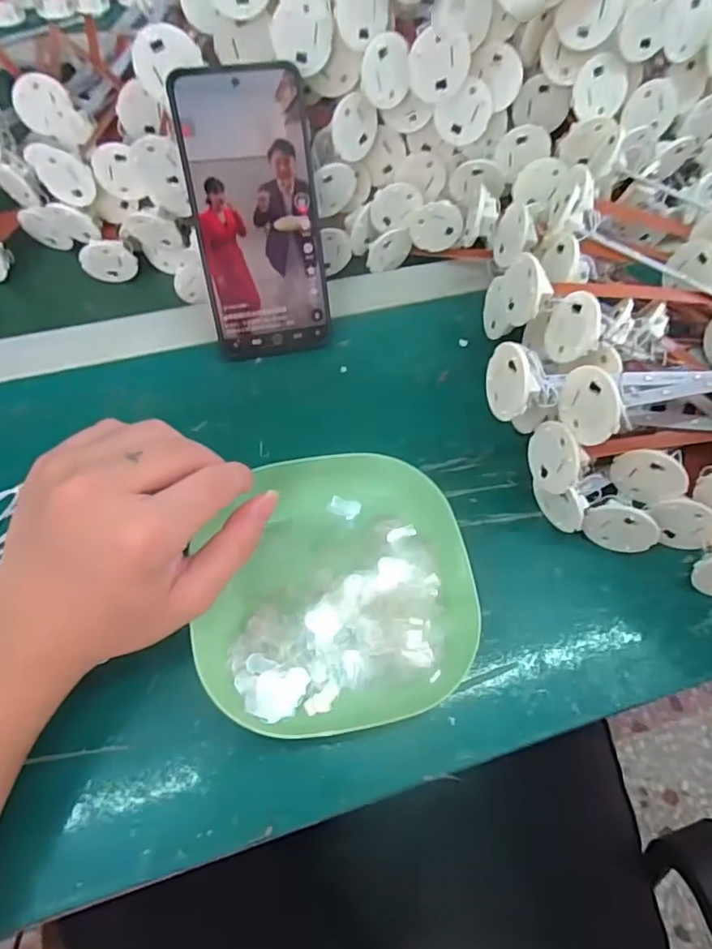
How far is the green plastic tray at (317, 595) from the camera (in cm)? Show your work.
Edges: (189, 624), (480, 624)
Actual size across the line of sight ~ 15.8 cm
Size in the image = 480 - 189 = 291 px
Focal length ~ 560 px
Distance = focal length * actual size / size in the image = 560 * 15.8 / 291 = 30.4 cm
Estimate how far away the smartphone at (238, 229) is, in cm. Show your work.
Edges: (230, 65), (271, 354)
Actual size across the line of sight ~ 18.4 cm
Size in the image = sqrt((271 - 230)**2 + (354 - 65)**2) = 292 px
Distance = focal length * actual size / size in the image = 560 * 18.4 / 292 = 35.3 cm
